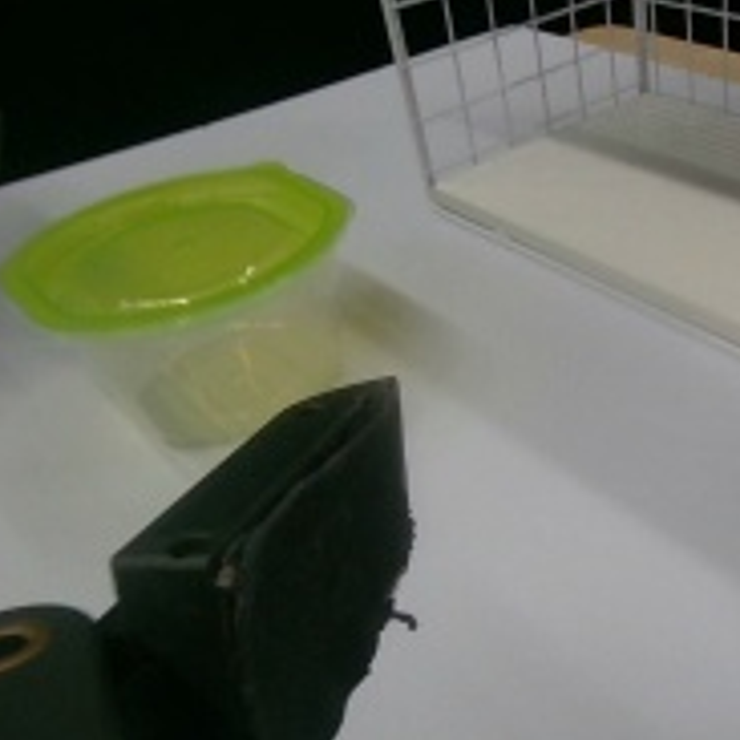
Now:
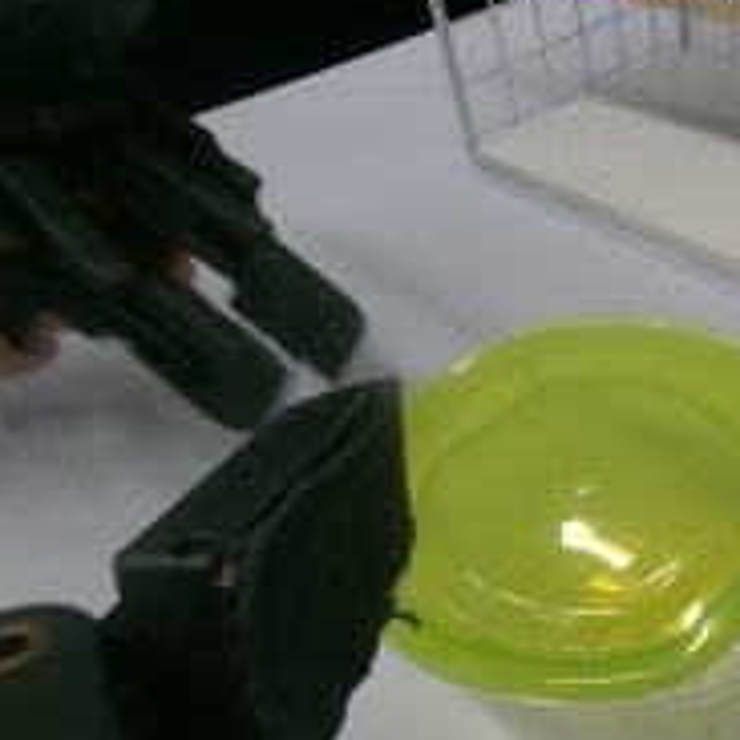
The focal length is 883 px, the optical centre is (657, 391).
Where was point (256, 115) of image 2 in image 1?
[209, 145]
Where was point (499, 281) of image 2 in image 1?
[456, 319]
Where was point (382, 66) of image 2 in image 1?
[339, 100]
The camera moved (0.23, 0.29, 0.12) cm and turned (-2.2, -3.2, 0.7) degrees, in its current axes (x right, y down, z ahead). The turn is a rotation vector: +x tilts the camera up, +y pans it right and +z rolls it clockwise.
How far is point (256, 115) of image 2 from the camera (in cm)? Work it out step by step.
Match in image 1: (209, 145)
Lens distortion: small
Without the rotation = (209, 145) rotated by (2.2, 3.2, -0.7) degrees = (262, 120)
Disparity in x = 262 - 256 = 6 px, too small to triangulate
Depth by eye ≈ 52.6 cm
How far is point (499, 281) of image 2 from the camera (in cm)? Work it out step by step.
Match in image 1: (456, 319)
Lens distortion: small
Without the rotation = (456, 319) rotated by (2.2, 3.2, -0.7) degrees = (506, 288)
Disparity in x = 506 - 499 = 7 px, too small to triangulate
Depth by eye ≈ 35.9 cm
